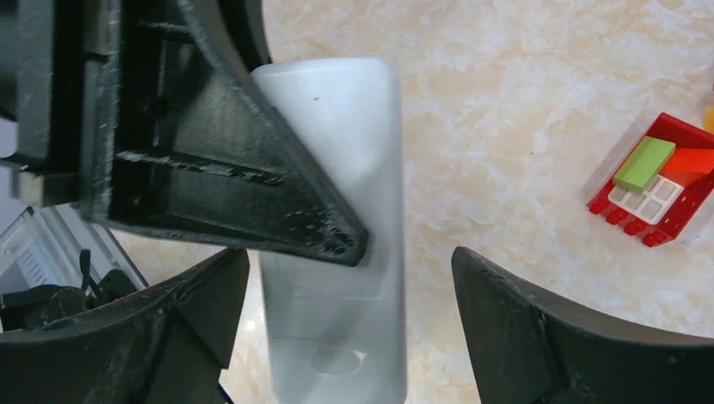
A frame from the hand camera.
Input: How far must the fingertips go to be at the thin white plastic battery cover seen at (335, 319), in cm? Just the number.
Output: 2.8
